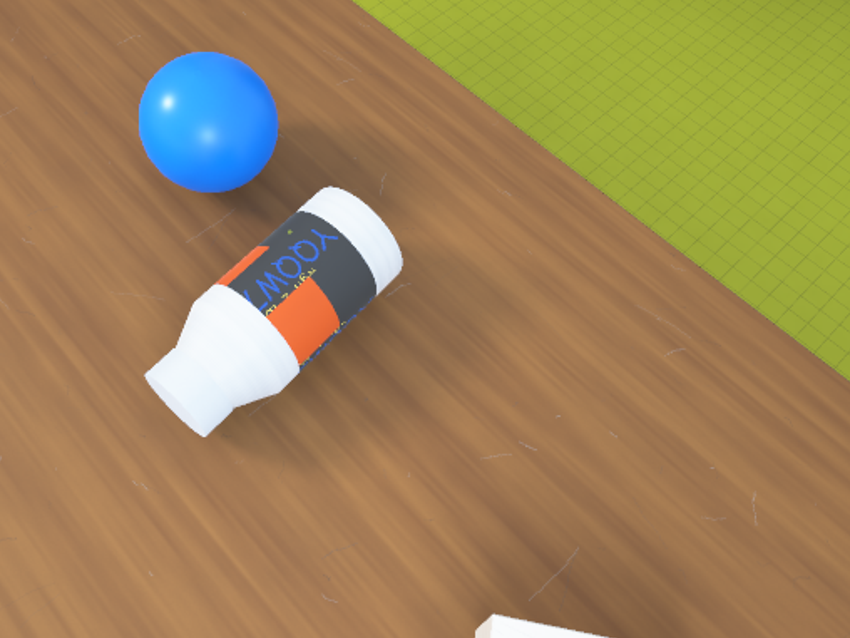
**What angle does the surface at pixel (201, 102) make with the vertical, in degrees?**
64

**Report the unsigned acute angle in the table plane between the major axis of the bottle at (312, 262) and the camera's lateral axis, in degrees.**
51

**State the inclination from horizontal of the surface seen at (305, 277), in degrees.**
20

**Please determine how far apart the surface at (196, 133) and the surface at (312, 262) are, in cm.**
7.2

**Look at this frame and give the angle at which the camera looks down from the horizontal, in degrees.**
62

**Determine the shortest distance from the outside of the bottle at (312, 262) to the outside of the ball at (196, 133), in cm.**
2.9

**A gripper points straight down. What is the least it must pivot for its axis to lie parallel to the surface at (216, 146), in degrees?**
29

